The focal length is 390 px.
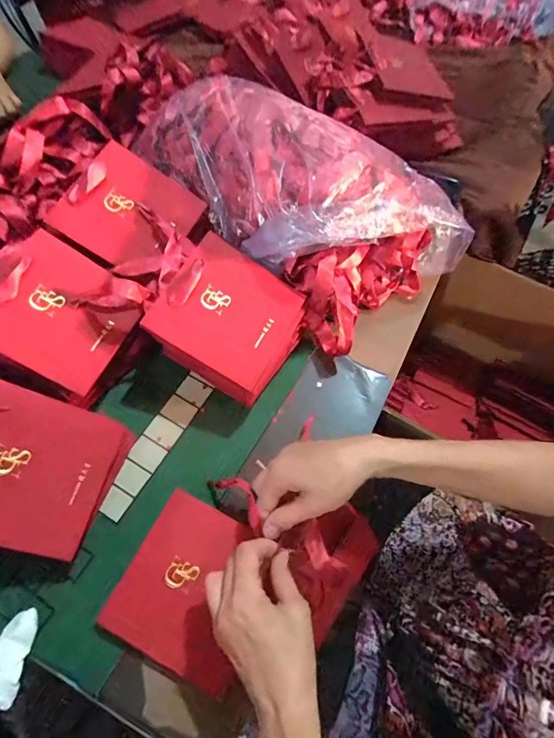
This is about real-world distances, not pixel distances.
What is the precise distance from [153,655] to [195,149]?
574 millimetres

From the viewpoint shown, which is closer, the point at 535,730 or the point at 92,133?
the point at 535,730

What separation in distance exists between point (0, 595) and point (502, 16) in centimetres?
130.7

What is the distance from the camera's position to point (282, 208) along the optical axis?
0.445m

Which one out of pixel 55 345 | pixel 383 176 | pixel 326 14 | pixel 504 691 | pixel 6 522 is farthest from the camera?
pixel 326 14

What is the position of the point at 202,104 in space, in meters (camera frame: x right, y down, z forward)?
(-0.097, -0.346, 0.514)

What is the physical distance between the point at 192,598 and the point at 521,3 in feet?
3.978

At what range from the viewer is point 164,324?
0.420 m

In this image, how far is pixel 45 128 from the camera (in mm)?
532

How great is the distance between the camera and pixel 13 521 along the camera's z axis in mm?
364

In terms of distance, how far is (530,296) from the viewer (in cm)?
72.6

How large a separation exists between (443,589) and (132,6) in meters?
1.361

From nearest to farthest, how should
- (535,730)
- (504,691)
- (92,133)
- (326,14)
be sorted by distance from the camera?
(535,730), (504,691), (92,133), (326,14)

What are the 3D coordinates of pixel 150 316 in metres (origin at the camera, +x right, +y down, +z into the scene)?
(-0.135, -0.056, 0.417)

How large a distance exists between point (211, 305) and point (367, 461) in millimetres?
241

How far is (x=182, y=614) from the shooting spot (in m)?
0.381

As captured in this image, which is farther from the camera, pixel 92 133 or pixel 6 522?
pixel 92 133

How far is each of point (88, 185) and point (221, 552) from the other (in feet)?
1.462

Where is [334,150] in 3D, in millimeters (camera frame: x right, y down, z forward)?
(69, -260, 468)

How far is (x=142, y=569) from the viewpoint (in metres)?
0.395

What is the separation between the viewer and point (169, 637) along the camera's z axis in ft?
1.229

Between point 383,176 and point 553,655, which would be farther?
point 383,176

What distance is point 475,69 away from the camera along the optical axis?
2.842 ft
